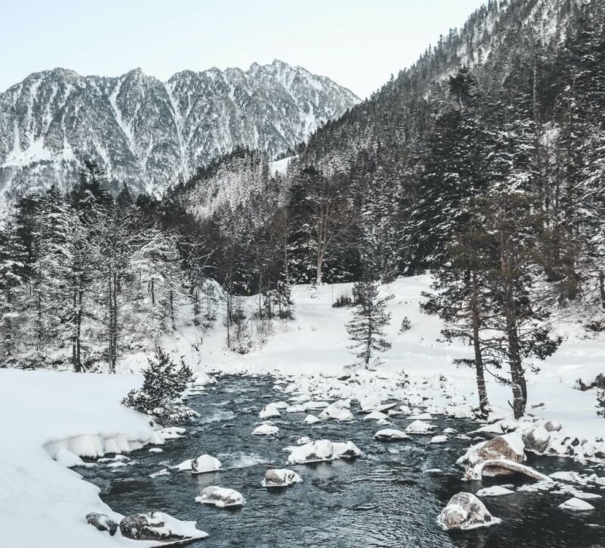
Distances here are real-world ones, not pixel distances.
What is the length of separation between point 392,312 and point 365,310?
9.46 m

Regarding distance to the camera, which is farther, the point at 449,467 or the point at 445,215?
the point at 445,215

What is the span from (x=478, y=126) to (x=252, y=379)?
31.2 metres

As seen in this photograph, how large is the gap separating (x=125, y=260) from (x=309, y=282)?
26.2 metres

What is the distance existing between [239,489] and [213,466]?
2.12 m

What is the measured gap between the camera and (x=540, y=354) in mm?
18578

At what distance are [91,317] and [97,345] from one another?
4193 millimetres

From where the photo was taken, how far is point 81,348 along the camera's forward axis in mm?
35125

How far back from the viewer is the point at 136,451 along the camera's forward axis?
658 inches

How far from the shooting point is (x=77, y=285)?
31656 mm

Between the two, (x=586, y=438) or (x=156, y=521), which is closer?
(x=156, y=521)

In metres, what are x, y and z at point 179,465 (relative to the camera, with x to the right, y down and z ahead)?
(-4.10, 6.38, 14.91)

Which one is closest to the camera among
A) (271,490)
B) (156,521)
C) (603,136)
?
(156,521)

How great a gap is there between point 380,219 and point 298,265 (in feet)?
49.1

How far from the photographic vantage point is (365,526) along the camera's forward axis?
10453mm

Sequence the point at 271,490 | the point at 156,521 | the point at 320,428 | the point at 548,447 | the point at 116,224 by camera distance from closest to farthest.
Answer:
1. the point at 156,521
2. the point at 271,490
3. the point at 548,447
4. the point at 320,428
5. the point at 116,224

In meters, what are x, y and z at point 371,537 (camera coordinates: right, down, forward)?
(1.54, 5.85, 9.94)

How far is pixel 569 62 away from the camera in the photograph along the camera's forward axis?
58500mm

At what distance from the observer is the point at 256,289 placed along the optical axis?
61.5m

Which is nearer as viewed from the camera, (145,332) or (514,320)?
(514,320)

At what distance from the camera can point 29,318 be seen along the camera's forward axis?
3966 centimetres

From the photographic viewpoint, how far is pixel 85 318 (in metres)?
40.3

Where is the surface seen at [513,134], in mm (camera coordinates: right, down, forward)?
(20520, -13631, 43531)
